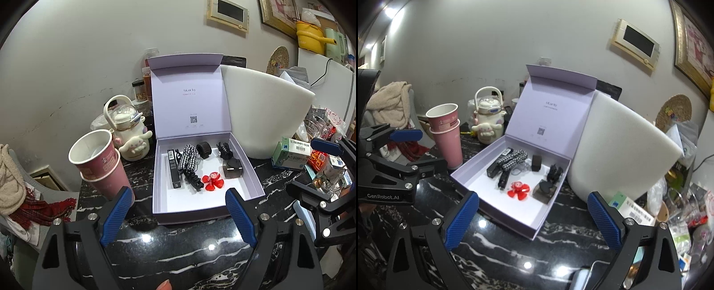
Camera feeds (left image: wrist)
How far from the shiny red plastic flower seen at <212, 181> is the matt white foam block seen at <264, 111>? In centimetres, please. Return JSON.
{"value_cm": 22.6}
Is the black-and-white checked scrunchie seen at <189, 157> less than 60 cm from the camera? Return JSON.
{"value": true}
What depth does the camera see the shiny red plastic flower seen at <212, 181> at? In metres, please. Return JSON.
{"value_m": 0.317}
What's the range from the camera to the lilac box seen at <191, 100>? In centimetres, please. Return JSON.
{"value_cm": 37.7}
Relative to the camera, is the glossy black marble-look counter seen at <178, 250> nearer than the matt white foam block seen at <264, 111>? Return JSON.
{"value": true}
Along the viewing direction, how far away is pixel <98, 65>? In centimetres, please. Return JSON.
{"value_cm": 40.2}
